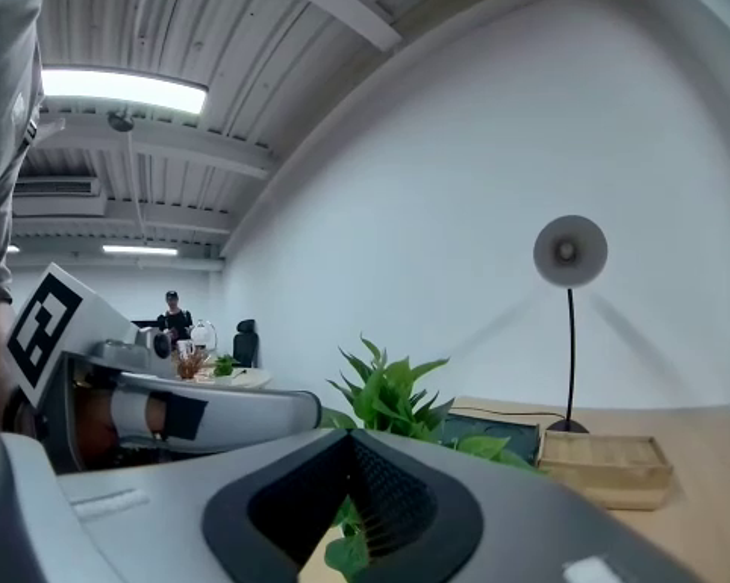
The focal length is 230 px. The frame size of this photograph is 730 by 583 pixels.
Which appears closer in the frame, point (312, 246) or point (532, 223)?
point (532, 223)

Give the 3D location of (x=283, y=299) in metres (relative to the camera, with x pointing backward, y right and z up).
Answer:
(-1.991, -0.729, -0.059)

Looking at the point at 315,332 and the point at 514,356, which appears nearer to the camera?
the point at 514,356

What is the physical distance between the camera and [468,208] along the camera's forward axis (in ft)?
2.915

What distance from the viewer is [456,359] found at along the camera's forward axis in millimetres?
878

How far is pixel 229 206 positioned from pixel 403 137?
2.990m

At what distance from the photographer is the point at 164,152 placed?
1452 millimetres

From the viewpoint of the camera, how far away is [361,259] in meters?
1.312

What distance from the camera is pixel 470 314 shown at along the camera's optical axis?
860mm

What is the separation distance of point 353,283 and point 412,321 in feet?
1.495

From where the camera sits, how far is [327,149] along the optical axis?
1.621 metres

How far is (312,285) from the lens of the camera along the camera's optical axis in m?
1.665

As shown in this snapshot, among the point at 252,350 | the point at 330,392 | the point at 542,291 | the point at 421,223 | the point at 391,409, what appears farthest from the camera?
the point at 252,350

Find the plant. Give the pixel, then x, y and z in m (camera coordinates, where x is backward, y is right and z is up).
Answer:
[386,385], at (-0.202, 0.021, -0.087)

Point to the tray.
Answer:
(603, 468)

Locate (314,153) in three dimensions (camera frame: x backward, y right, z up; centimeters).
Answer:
(-175.3, -40.1, 114.6)

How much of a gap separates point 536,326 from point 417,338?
0.498m

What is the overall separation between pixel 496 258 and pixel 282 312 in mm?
1762

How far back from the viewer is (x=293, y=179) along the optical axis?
1.982 metres
